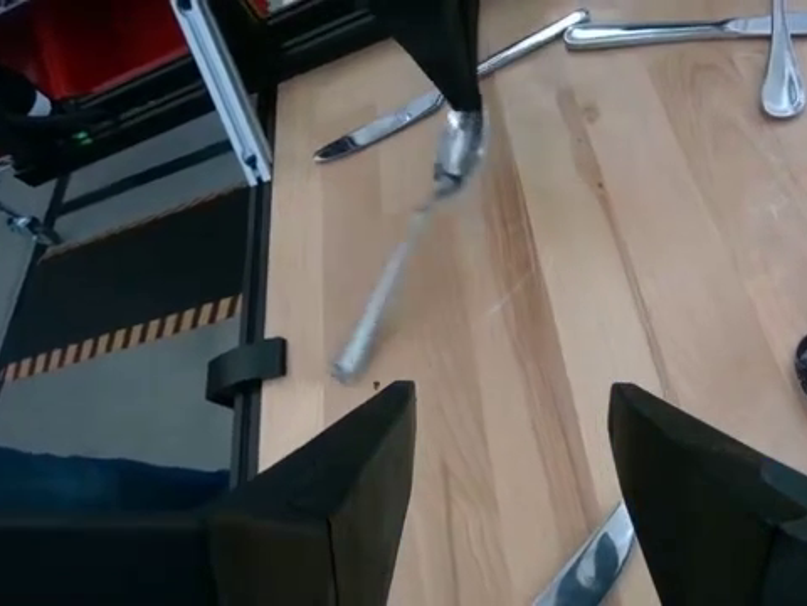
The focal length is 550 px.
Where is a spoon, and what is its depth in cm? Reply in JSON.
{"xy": [463, 142], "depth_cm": 31.5}
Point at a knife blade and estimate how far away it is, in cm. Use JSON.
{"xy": [612, 547], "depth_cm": 23.3}
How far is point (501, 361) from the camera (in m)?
0.291
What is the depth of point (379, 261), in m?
0.349
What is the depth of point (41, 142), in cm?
50.0
